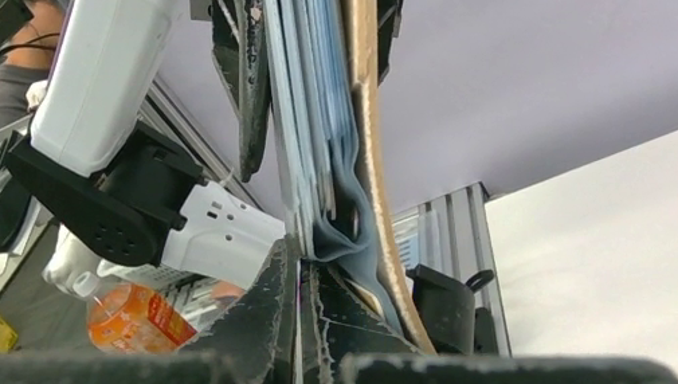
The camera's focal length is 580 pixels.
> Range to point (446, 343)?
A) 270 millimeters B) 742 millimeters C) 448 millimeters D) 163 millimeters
C)
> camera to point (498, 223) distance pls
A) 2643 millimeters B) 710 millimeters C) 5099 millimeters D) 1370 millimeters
B)
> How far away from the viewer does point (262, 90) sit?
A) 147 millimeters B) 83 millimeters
A)
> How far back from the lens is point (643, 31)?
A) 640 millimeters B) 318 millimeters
A)
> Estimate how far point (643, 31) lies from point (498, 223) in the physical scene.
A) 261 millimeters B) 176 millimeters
A)
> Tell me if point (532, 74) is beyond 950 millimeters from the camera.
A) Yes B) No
B)
